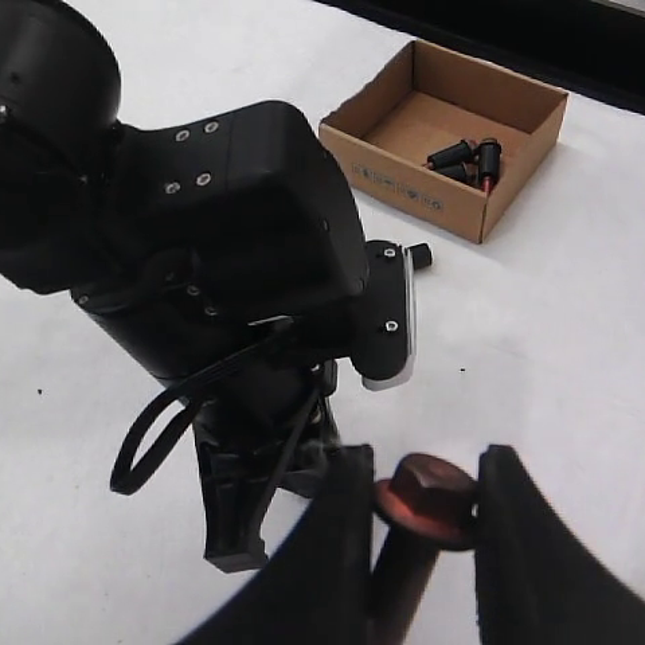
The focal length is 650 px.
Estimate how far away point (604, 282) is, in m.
0.50
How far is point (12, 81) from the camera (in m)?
0.18
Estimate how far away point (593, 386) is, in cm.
44.7
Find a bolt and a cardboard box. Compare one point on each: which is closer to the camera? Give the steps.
Bolt: pixel (425, 501), depth: about 10.1 cm
Cardboard box: pixel (399, 180), depth: about 50.9 cm
Compare the depths: 10.1 < 50.9
Closer to the camera: bolt
